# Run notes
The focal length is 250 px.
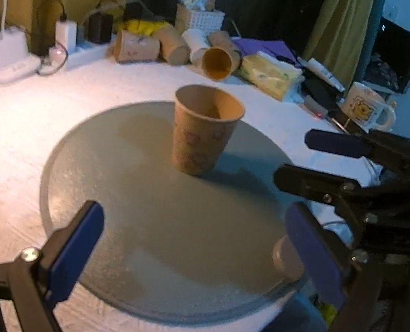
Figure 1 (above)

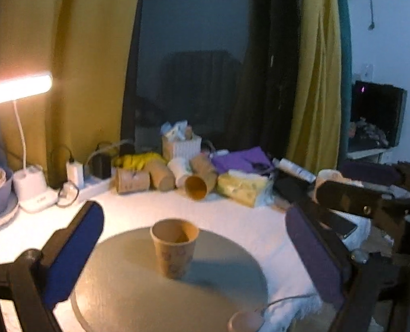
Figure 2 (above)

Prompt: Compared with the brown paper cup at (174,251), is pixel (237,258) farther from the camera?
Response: yep

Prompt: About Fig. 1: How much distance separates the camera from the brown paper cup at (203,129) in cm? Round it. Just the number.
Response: 22

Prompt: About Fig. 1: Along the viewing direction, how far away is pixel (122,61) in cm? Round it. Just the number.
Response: 45

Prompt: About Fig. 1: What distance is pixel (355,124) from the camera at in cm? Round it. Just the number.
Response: 48

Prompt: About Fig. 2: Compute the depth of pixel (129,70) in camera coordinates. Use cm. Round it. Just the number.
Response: 67

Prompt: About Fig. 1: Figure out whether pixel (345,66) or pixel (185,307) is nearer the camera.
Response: pixel (185,307)

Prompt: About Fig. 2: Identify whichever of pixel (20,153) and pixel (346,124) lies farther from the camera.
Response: pixel (346,124)

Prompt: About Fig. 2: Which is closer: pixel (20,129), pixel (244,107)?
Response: pixel (20,129)

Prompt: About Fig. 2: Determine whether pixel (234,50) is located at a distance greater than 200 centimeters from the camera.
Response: nope

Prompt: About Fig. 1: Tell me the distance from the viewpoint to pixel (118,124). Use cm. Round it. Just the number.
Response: 31

